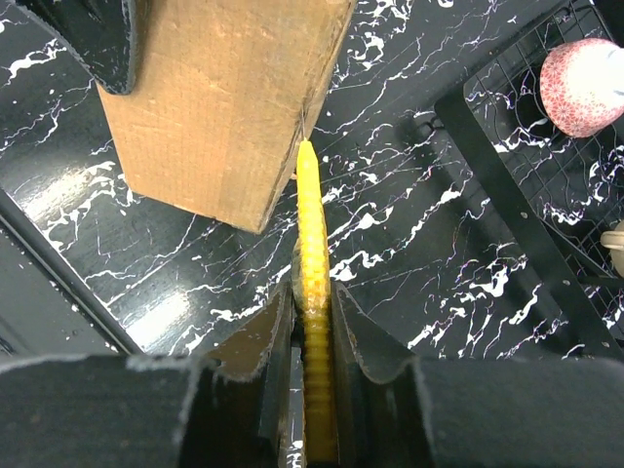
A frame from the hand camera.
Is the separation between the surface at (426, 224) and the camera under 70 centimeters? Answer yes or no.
yes
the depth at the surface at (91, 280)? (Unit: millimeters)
343 millimeters
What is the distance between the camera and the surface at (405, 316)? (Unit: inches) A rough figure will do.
17 inches
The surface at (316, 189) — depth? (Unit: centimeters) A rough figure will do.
14 centimeters
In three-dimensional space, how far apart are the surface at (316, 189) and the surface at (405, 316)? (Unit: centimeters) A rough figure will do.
32 centimeters
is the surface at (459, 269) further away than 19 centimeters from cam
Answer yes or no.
yes
